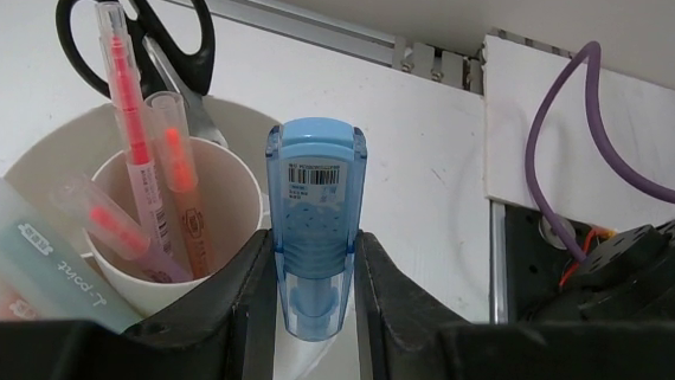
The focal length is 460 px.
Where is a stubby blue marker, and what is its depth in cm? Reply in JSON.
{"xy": [316, 232], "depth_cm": 12.9}
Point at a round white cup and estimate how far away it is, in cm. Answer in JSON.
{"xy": [240, 130], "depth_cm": 23.2}
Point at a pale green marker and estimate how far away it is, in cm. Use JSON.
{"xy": [27, 243], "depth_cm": 15.1}
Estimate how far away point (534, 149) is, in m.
0.377
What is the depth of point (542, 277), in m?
0.320
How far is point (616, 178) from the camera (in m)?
0.386
